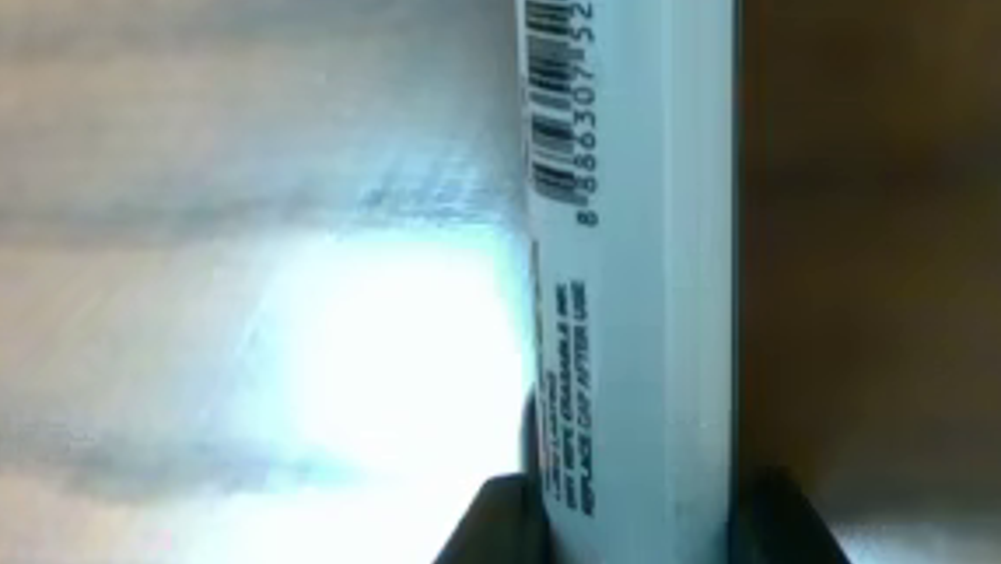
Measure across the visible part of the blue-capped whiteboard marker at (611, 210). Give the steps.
Physical span ≈ 1.4 cm
Edges: (530, 210), (733, 210)
Apparent span = 733 − 530 = 203 px
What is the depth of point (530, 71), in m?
0.075
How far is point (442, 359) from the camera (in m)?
0.098
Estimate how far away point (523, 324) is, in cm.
9.6
